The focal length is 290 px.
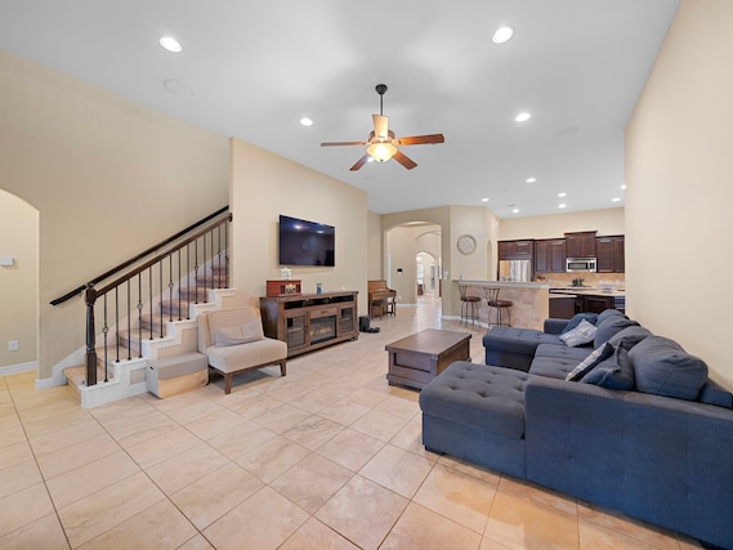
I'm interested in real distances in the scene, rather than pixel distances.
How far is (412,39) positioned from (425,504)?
3.28m

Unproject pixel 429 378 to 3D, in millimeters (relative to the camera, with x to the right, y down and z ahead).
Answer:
(654, 1062, 2971)

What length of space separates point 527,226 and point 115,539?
36.4 feet

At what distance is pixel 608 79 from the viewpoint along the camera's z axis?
2.82 m

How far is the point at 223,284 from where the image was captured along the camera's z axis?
4.66m

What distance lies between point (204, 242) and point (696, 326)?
5649mm

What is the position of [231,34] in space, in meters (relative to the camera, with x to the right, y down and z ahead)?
(-1.09, -1.94, 2.35)

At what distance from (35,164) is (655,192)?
6327mm

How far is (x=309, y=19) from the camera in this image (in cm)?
219

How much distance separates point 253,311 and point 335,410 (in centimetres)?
183

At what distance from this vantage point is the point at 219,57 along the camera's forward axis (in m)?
2.60

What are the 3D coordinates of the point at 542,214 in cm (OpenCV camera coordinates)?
(576, -198, 932)

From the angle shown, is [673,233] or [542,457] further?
[673,233]

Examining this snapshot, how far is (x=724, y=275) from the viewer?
152 centimetres

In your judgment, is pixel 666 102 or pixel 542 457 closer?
pixel 542 457

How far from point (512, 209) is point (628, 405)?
8.21m

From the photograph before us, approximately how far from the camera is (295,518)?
5.05 ft

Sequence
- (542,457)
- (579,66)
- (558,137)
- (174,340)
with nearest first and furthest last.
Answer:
(542,457), (579,66), (174,340), (558,137)

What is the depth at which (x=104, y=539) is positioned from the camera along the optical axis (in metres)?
1.44

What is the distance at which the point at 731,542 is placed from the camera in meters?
1.26

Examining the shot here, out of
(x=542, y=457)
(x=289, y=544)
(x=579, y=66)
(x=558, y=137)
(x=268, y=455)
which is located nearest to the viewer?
(x=289, y=544)

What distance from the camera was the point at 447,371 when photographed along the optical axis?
2.46 metres
